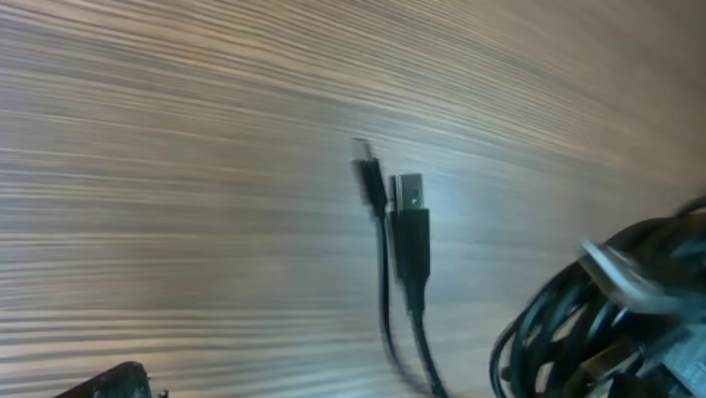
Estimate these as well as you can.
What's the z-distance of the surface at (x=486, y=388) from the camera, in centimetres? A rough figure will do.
39 cm
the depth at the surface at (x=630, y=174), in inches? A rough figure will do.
18 in
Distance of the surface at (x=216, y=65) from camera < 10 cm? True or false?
false
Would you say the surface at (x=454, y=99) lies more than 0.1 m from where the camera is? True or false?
true
